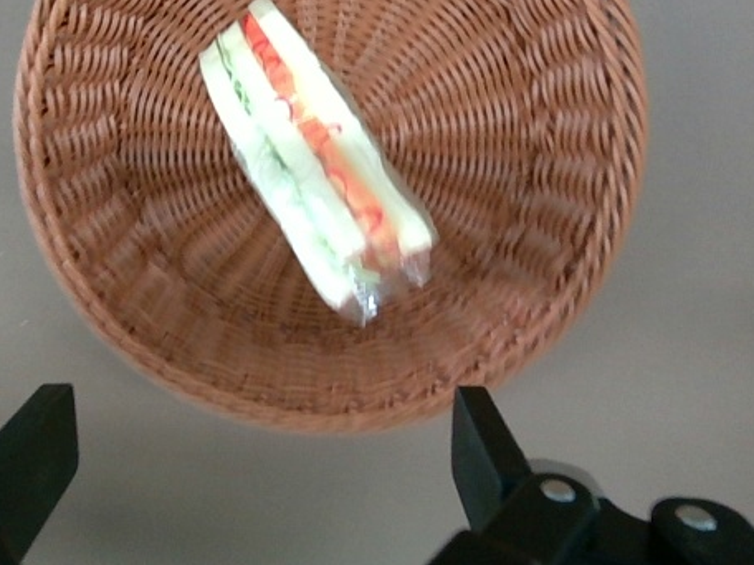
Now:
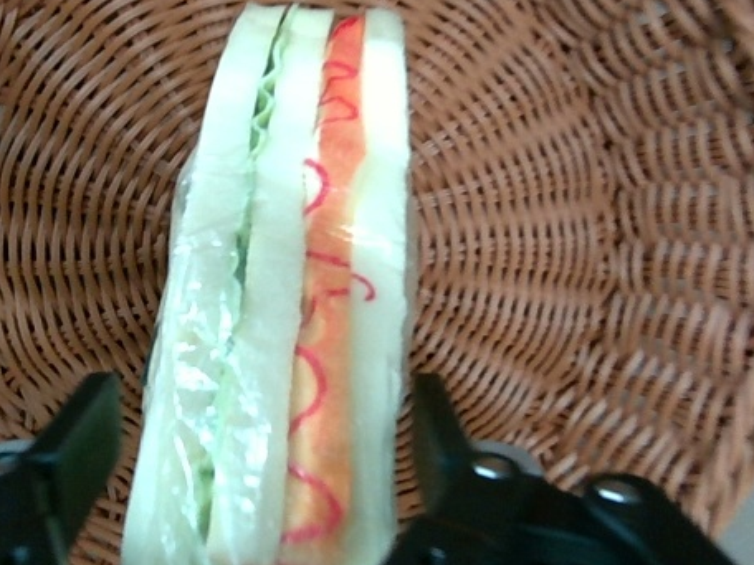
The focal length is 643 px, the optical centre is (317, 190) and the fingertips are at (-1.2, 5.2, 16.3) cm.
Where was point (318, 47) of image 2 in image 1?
[243, 44]
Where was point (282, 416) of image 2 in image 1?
[338, 200]
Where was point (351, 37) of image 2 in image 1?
[252, 26]
